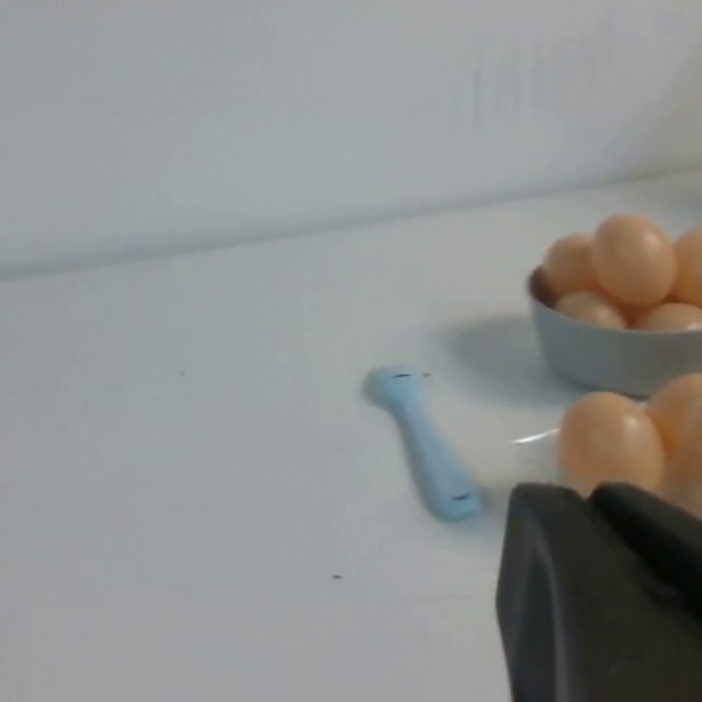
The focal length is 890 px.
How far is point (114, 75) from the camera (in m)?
0.73
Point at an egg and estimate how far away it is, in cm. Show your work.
Location: (632, 256)
Opposite edges: (633, 215), (633, 304)
Apparent span = 304 - 215 = 89 px
Real span ≈ 5.1 cm
Distance from the camera = focal length · real span / apparent span = 890 · 5.1 / 89 = 51.0 cm
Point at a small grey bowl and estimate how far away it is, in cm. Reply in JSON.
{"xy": [629, 361], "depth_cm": 50.7}
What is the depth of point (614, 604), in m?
0.08
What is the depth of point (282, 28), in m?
0.75
